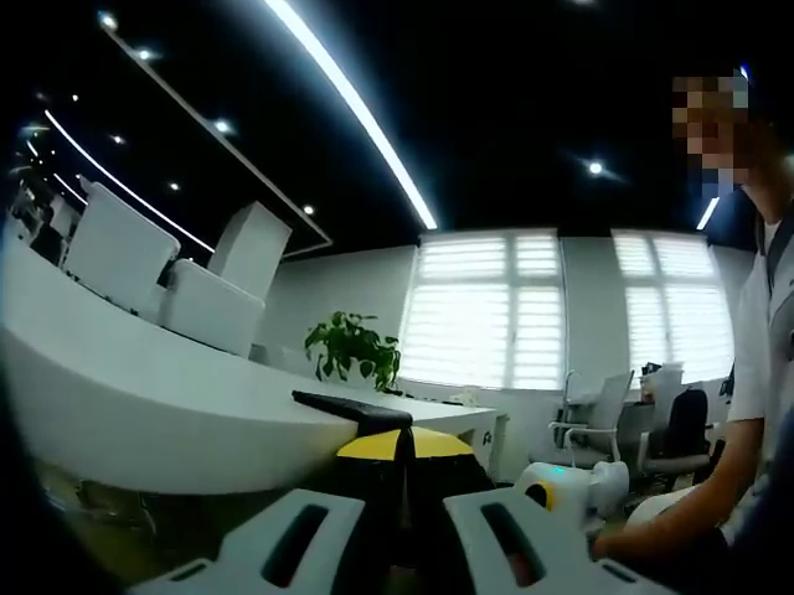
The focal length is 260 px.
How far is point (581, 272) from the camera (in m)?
2.220
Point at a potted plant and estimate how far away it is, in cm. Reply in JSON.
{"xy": [356, 350], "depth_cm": 101.8}
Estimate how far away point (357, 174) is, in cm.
259.5
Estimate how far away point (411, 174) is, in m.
2.160
